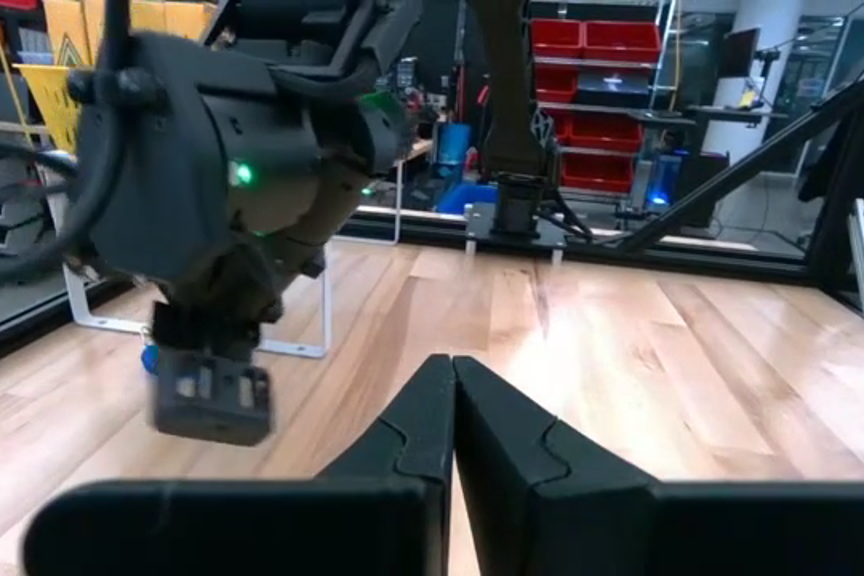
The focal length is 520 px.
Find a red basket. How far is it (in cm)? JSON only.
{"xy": [620, 40], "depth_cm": 357.9}
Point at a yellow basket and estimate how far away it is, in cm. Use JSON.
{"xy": [47, 77], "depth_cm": 33.3}
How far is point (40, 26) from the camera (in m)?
2.247
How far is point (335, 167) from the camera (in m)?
0.225
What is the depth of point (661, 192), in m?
3.569
